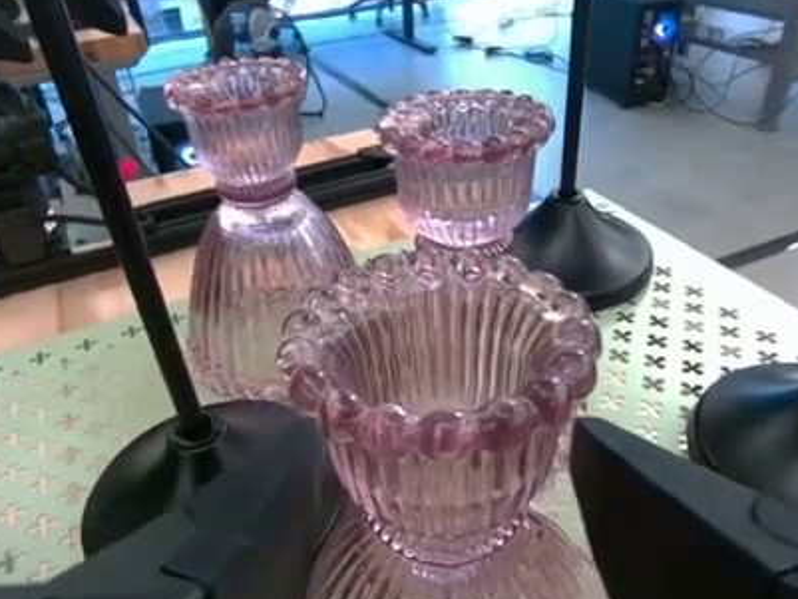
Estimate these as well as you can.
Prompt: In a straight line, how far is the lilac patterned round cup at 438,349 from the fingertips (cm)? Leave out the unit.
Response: 2.3

